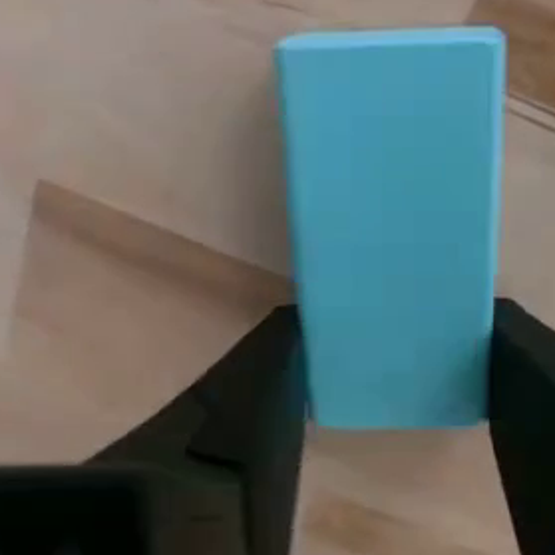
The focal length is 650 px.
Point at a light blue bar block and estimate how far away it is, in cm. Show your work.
Pixel: (390, 92)
Opposite edges: (291, 227), (496, 227)
Apparent size = 496 - 291 = 205 px
Actual size: about 2.8 cm
Distance = focal length * actual size / apparent size = 650 * 2.8 / 205 = 8.9 cm
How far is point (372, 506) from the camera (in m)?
0.124
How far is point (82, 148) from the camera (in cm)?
10.1
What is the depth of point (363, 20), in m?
0.087
